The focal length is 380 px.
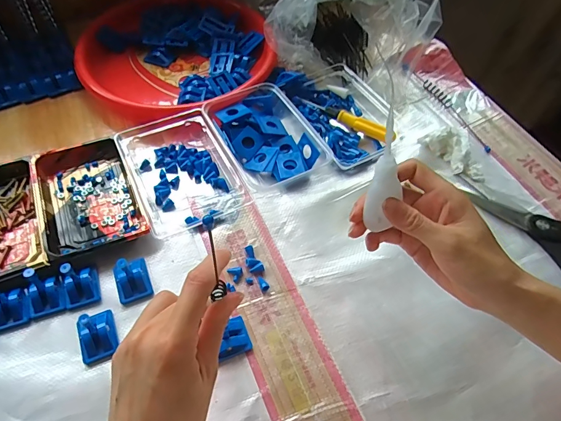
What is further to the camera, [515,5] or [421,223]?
[515,5]

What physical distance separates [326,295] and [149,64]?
46.2cm

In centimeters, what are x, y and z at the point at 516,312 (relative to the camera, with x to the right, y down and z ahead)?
(18.6, 8.1, 31.6)

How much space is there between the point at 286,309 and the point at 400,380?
0.122m

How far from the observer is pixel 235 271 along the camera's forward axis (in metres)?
0.406

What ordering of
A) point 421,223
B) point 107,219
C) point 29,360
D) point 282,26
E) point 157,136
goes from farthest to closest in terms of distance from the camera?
point 282,26 → point 157,136 → point 107,219 → point 29,360 → point 421,223

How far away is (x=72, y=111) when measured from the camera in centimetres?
54.0

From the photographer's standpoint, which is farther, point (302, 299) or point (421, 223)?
point (302, 299)

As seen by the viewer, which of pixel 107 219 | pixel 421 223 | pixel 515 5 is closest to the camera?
pixel 421 223

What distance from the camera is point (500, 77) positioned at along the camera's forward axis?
150.9cm

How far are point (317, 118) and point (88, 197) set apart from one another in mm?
320

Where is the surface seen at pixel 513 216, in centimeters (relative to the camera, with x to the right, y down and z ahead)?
(27.3, 0.7, 47.0)

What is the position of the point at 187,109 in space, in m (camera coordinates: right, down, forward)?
(-0.129, -0.138, 0.515)

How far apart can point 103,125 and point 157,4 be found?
285 mm

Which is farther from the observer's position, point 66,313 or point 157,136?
point 157,136

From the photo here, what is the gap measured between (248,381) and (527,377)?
0.847 ft

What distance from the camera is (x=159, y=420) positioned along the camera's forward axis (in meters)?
0.220

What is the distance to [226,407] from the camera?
334mm

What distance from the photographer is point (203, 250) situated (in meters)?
0.424

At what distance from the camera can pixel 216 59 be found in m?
0.598

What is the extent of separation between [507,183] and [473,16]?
44.55 inches

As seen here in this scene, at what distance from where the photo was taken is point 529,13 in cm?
127.9

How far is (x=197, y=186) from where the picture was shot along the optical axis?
0.477 metres
